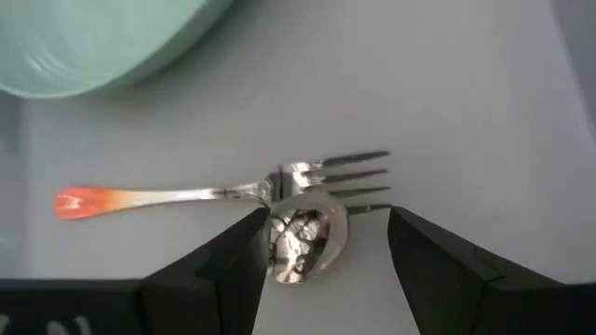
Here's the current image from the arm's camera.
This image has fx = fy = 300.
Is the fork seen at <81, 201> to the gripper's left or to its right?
left

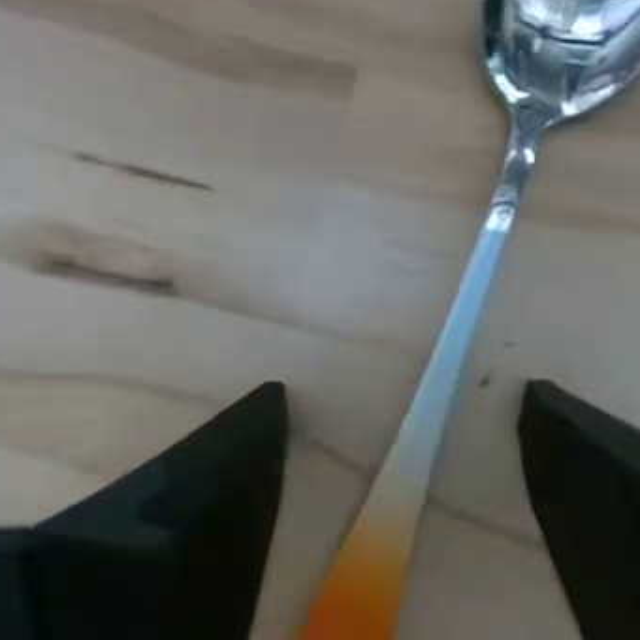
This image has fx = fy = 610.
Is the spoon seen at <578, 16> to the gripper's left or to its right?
right

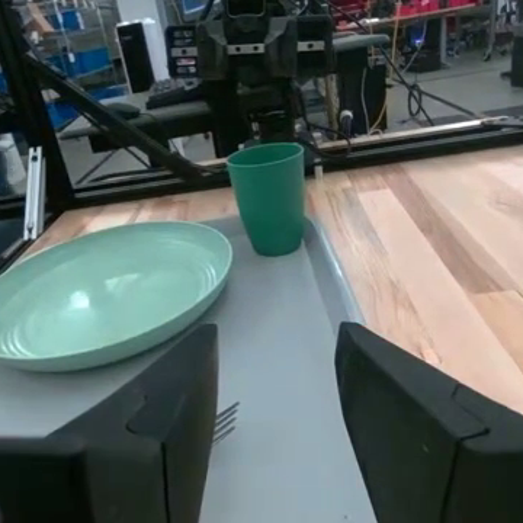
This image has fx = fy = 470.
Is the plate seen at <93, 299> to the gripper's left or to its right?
left

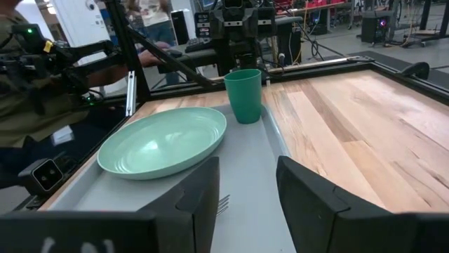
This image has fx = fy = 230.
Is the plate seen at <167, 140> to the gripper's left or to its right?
left

